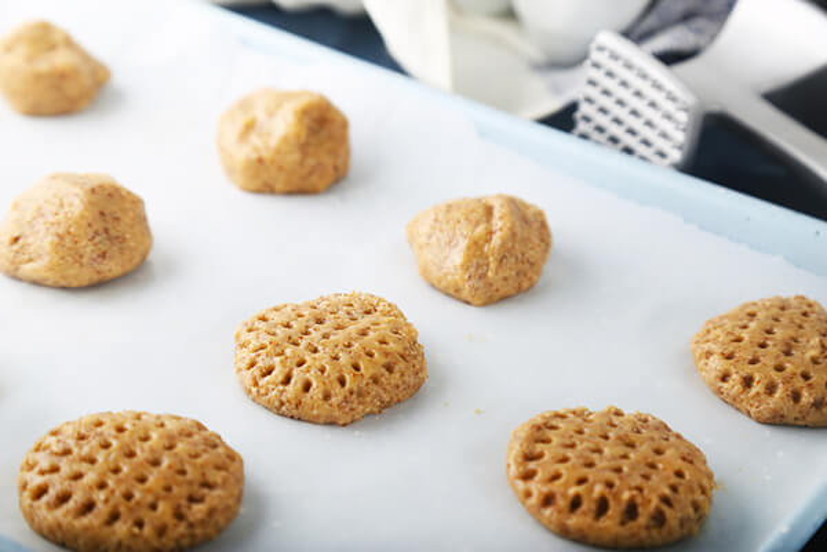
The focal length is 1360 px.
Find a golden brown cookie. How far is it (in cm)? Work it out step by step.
Location: (608, 476)
Endpoints: (509, 454), (710, 501)
Size in pixels = sqrt((710 - 509)^2 + (501 - 454)^2) = 206 px
Real size ≈ 5.4 cm
Depth = focal length * real size / size in pixels = 1360 * 5.4 / 206 = 35.7 cm
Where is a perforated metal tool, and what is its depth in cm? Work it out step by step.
Location: (636, 104)
Endpoints: (589, 57), (689, 155)
Size in pixels = sqrt((689 - 589)^2 + (155 - 57)^2) = 140 px
Real size ≈ 5.1 cm
Depth = focal length * real size / size in pixels = 1360 * 5.1 / 140 = 49.5 cm
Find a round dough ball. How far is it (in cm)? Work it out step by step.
Location: (481, 247)
Endpoints: (411, 247), (550, 246)
Size in pixels = sqrt((550 - 411)^2 + (247 - 246)^2) = 139 px
Real size ≈ 4.4 cm
Depth = focal length * real size / size in pixels = 1360 * 4.4 / 139 = 43.1 cm
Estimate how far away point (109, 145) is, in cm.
50.1
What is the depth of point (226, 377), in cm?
39.7
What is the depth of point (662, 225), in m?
0.453
